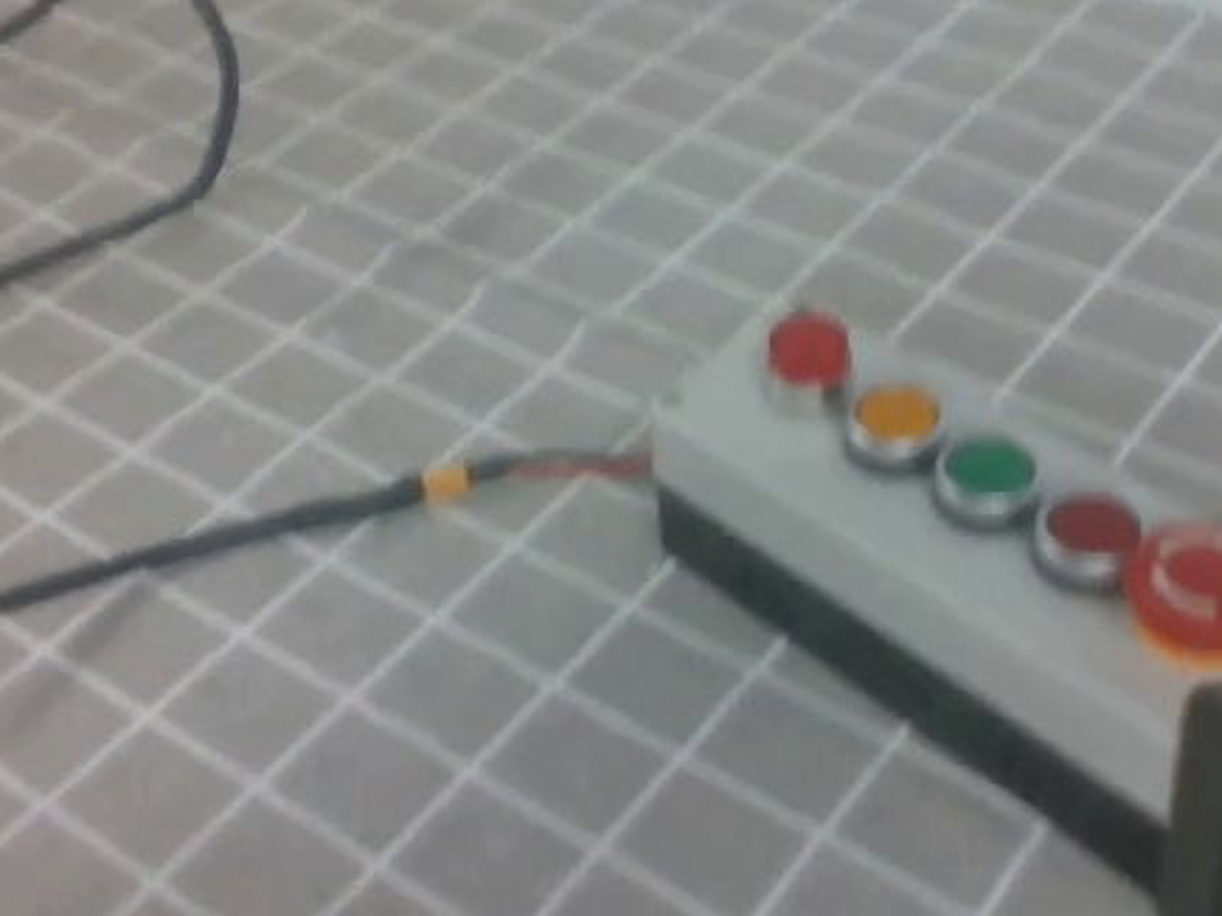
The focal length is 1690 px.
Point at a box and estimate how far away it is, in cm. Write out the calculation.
Position in the image: (1004, 568)
Edges: (896, 711), (1080, 449)
Size in the image = √((1080 - 896)² + (711 - 449)²) = 320 px
Physical size ≈ 9.1 cm
Distance = focal length · physical size / size in the image = 1690 · 9.1 / 320 = 48.1 cm
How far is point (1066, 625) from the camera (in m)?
0.44
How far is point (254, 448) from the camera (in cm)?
59.9
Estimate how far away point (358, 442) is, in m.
0.60
